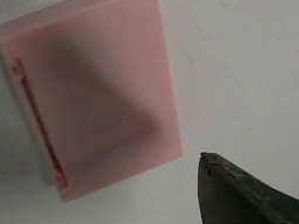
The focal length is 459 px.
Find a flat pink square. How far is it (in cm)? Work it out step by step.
Location: (92, 89)
Edge pixels: (25, 116), (168, 59)
Size in pixels = √((168 - 25)² + (116 - 59)²) = 154 px
Actual size ≈ 5.2 cm
Depth = focal length × actual size / size in pixels = 459 × 5.2 / 154 = 15.5 cm
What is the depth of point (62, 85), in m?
0.150
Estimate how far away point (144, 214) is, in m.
0.209
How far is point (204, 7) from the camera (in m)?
0.160
